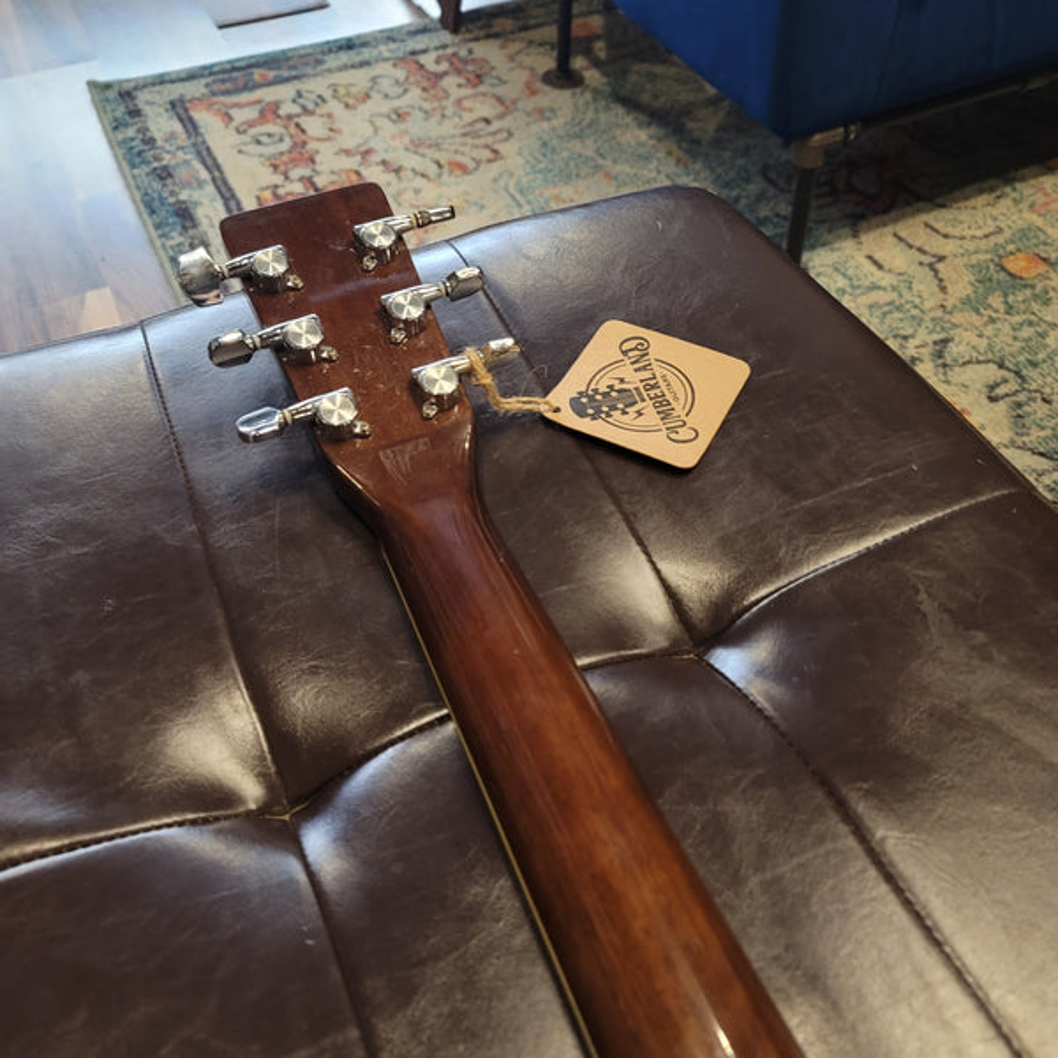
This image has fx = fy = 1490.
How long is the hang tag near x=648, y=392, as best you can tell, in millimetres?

Probably 99 mm.

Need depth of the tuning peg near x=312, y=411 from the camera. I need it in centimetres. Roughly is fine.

Estimated at 74 cm.

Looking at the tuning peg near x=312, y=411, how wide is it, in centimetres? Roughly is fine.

Around 2 cm, I'd say.

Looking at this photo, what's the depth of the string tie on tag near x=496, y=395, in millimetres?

It's about 800 mm away.

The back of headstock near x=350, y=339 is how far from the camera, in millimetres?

Looks like 773 mm.

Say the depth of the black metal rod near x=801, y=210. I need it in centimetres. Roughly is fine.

I'd estimate 133 cm.

